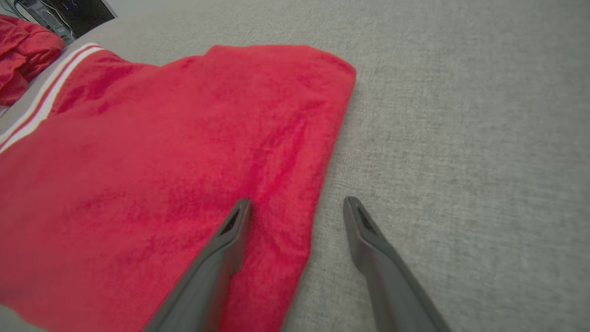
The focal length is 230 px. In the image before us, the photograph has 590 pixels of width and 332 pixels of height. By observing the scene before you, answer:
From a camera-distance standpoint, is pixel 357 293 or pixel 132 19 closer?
pixel 357 293

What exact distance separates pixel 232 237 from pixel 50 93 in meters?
0.167

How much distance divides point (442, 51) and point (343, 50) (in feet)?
0.178

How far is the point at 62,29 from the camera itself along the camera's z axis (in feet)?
3.930

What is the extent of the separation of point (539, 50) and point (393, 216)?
116mm

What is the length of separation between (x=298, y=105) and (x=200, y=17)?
21.6cm

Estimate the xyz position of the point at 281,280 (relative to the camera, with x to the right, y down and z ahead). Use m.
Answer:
(-0.005, 0.036, 0.086)

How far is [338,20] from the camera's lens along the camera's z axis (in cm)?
16.1

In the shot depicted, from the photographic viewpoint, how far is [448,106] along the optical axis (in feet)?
0.325

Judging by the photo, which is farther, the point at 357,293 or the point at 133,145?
the point at 133,145

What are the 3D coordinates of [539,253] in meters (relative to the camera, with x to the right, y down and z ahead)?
(0.076, 0.021, 0.067)

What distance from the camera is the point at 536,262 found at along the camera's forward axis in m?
0.067

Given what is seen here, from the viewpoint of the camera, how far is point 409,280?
65 millimetres

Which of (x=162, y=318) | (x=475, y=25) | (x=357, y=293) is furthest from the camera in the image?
(x=475, y=25)

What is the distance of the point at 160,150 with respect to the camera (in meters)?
0.114

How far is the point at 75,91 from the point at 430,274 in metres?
0.217

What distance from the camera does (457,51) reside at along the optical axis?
0.115m

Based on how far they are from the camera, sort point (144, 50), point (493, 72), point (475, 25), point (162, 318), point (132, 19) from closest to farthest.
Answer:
point (162, 318), point (493, 72), point (475, 25), point (144, 50), point (132, 19)

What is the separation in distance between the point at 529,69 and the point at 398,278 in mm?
117

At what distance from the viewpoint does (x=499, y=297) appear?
6.6 centimetres

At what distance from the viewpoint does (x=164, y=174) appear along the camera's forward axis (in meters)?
0.108

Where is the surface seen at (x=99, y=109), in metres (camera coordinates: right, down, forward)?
(-0.120, -0.046, 0.136)

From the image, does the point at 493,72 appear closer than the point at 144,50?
Yes
